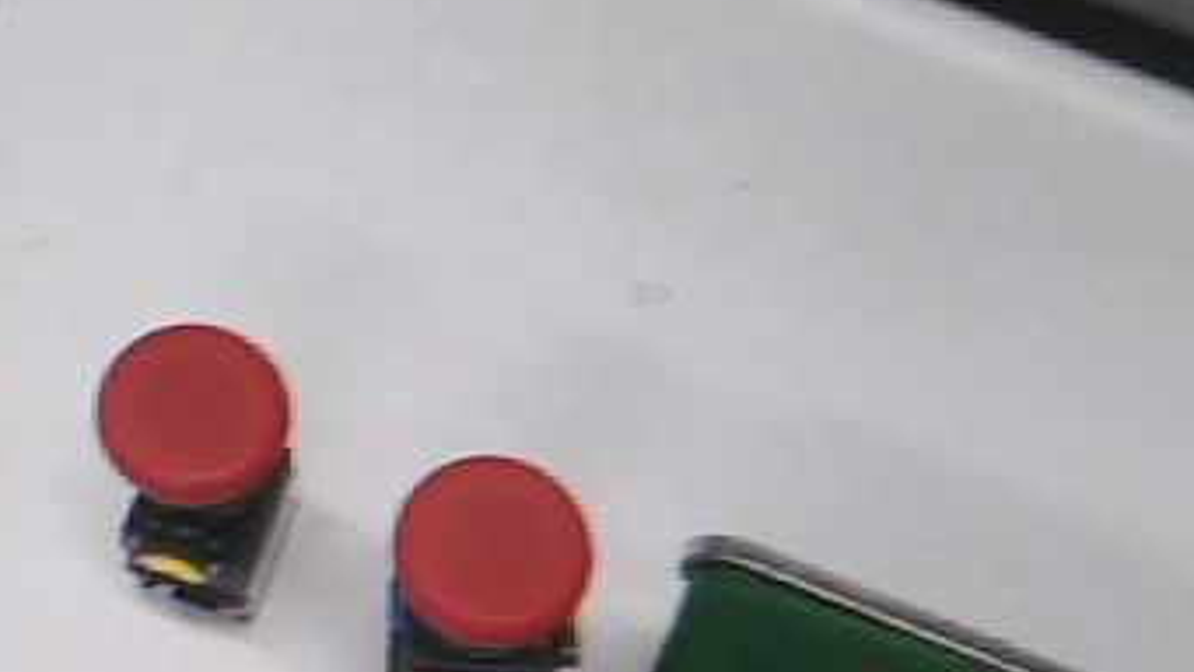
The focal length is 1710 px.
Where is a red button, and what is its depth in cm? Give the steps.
Pixel: (491, 540)
Edge pixels: (393, 551), (589, 551)
Size in pixels = 589 − 393 = 196 px
Physical size ≈ 3.6 cm
Depth = focal length × physical size ÷ size in pixels = 1710 × 3.6 ÷ 196 = 31.4 cm
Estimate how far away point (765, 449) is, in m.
0.407
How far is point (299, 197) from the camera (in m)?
0.431
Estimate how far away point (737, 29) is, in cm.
44.8
